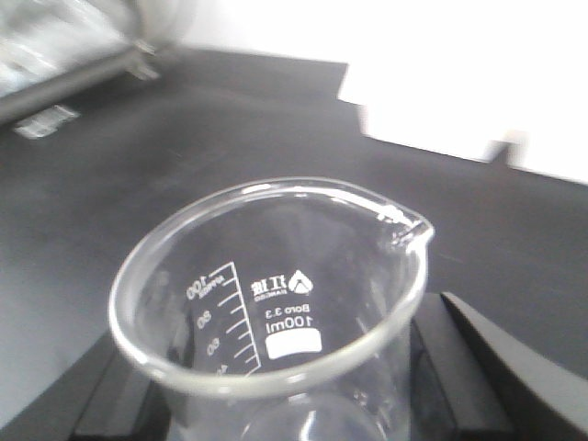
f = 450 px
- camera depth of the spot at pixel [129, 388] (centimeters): 8
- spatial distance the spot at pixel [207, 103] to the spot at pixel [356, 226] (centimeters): 61
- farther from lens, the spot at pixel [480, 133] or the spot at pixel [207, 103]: spot at pixel [207, 103]
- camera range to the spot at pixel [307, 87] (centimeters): 68
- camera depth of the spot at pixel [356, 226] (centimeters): 12
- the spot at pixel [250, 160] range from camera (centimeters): 52
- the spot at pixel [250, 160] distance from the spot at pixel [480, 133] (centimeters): 25
